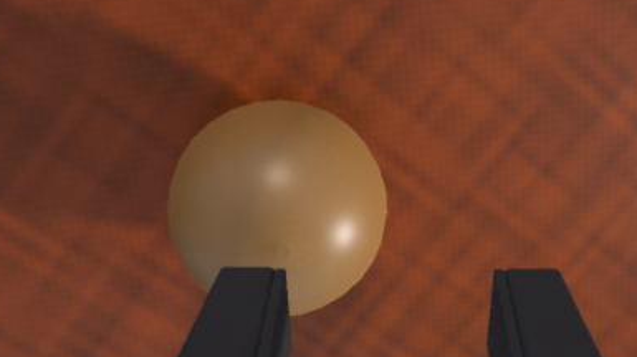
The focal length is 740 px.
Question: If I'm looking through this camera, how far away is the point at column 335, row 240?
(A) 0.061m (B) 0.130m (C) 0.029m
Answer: B

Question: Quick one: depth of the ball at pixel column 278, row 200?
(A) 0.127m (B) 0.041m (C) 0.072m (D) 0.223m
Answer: A

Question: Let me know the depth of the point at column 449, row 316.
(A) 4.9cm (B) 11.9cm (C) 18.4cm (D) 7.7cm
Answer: C

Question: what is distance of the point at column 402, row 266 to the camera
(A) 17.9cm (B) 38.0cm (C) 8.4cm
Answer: A

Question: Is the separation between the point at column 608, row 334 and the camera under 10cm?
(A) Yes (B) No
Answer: B

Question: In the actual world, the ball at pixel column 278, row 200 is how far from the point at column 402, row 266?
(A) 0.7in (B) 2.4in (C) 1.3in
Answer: B

